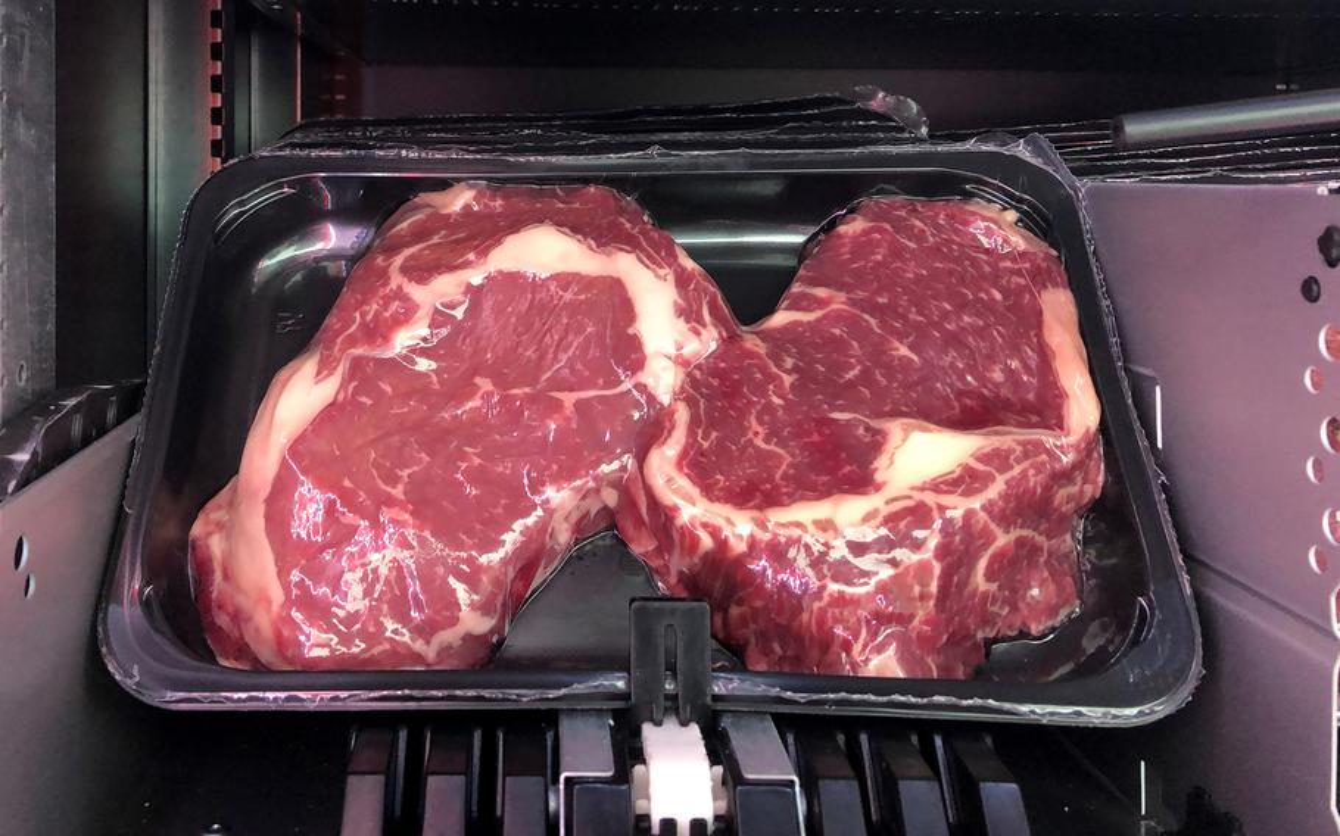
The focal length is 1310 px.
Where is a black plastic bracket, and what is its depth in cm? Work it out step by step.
Position in the image: (669, 660)
Edges: (669, 599), (681, 724)
Span in pixels = sqrt((681 - 669)^2 + (724 - 599)^2) = 126 px
Actual span ≈ 3.1 cm
Distance from the camera = focal length * actual span / span in pixels = 1310 * 3.1 / 126 = 32.2 cm
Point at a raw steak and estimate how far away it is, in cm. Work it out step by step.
Position in the image: (448, 431)
Edges: (231, 661), (647, 220)
Span in pixels = sqrt((647 - 231)^2 + (661 - 220)^2) = 606 px
Actual span ≈ 17.5 cm
Distance from the camera = focal length * actual span / span in pixels = 1310 * 17.5 / 606 = 37.8 cm
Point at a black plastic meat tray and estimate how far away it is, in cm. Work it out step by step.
Position in the image: (555, 645)
Edges: (150, 395), (1159, 490)
Span in pixels = sqrt((1159 - 150)^2 + (490 - 395)^2) = 1013 px
Actual span ≈ 30.8 cm
Distance from the camera = focal length * actual span / span in pixels = 1310 * 30.8 / 1013 = 39.8 cm
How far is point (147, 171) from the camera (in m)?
0.416
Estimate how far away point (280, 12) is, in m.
0.440
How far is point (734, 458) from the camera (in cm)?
38.1
